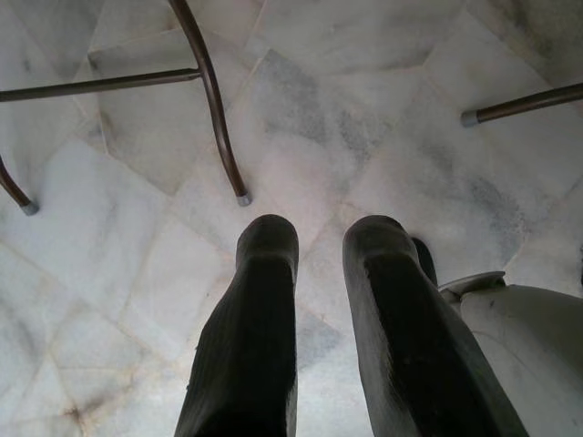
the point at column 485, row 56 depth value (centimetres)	59
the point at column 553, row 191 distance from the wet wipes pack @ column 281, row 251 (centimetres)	Not in this picture.
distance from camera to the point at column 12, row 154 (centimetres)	75
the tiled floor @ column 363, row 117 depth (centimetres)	62
